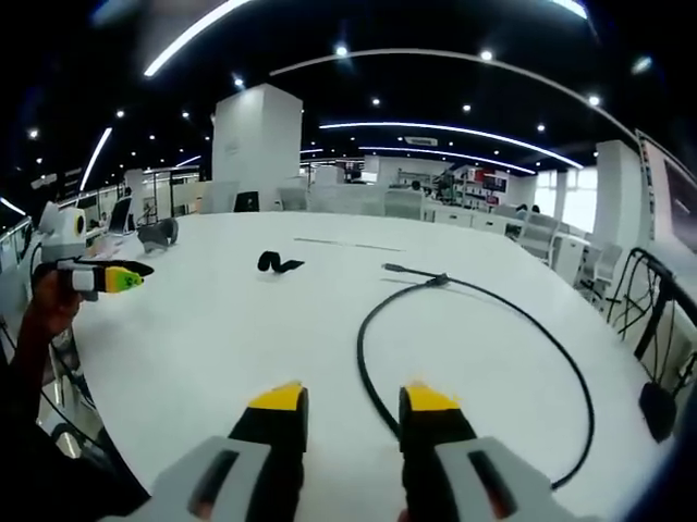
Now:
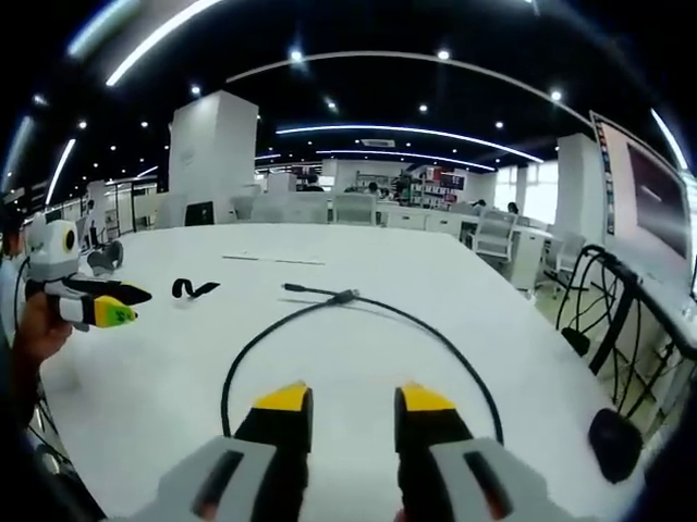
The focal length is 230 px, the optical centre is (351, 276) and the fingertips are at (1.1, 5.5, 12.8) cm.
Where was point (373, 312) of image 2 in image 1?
[465, 294]
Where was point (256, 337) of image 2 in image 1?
[368, 315]
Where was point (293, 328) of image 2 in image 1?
[395, 307]
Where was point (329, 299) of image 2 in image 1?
[428, 280]
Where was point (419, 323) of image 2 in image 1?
[509, 304]
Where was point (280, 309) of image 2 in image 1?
[383, 288]
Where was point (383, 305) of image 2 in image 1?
[478, 287]
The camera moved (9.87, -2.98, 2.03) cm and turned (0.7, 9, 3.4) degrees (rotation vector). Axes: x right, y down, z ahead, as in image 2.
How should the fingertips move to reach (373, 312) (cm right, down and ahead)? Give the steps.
Match in image 1: (465, 294)
Lens distortion: too large to triangulate
Estimated depth ≈ 33.1 cm
Right of the camera = (x - centre x) * depth / focal length = (373 - 351) * 33.1 / 230 = 3.2 cm
Down from the camera = (y - centre y) * depth / focal length = (312 - 276) * 33.1 / 230 = 5.2 cm
From the fingertips = (right, down, depth) - fingertips = (3.2, 5.2, 33.1) - (1.1, 5.5, 12.8) = (2.1, -0.3, 20.3) cm
Would the fingertips close on that exact spot? no
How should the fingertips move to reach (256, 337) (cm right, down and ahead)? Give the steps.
Match in image 1: (368, 315)
Lens distortion: too large to triangulate
Estimated depth ≈ 25.0 cm
Right of the camera ≈ -11.3 cm
Down from the camera ≈ 7.3 cm
From the fingertips = (right, down, depth) - fingertips = (-11.3, 7.3, 25.0) - (1.1, 5.5, 12.8) = (-12.4, 1.8, 12.2) cm
Would the fingertips close on that exact spot? no
